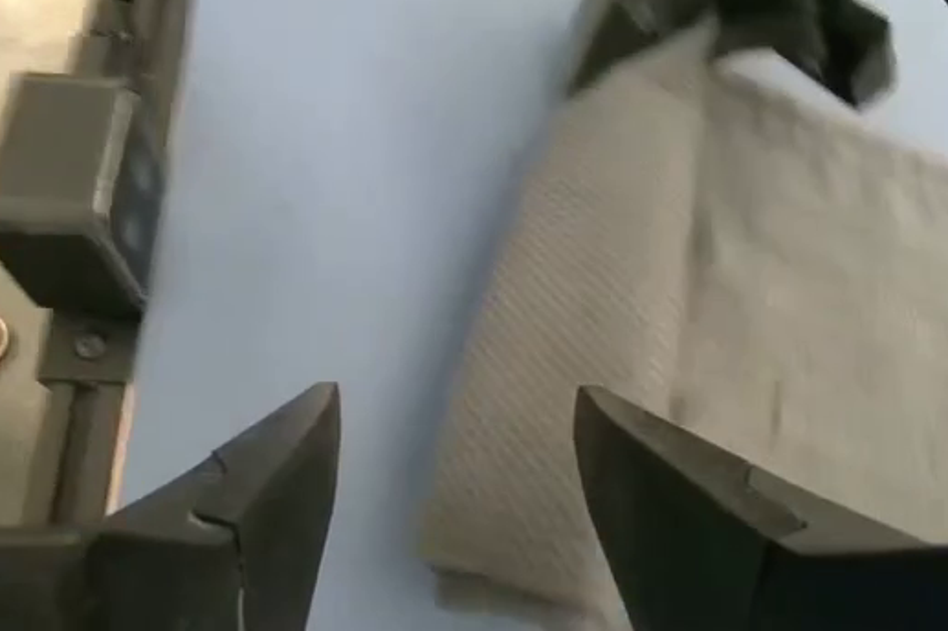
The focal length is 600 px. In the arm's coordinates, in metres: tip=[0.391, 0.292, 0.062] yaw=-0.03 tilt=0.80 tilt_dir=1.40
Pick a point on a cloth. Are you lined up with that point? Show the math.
Cloth: at (745, 270)
Going straight down, the gripper lands at: (409, 466)
Gap right in the picture ≈ 0.130 m
Gap up in the picture ≈ 0.078 m
Picture right, in the arm's axes = (cos(yaw), sin(yaw)) = (cos(-0.03), sin(-0.03)) = (1.000, -0.030)
Picture up, in the arm's axes = (-sin(yaw), cos(yaw)) = (0.030, 1.000)
Move = gap right * picture right + gap up * picture up = 0.130 * (1.000, -0.030) + 0.078 * (0.030, 1.000) = (0.132, 0.074) m
Target = tip + move = (0.391, 0.292) + (0.132, 0.074) = (0.523, 0.366) m
Distance to move = sqrt(0.132^2 + 0.074^2) = 0.151 m
Lined up (within 0.02 m)? 0.151 >= 0.02, so no
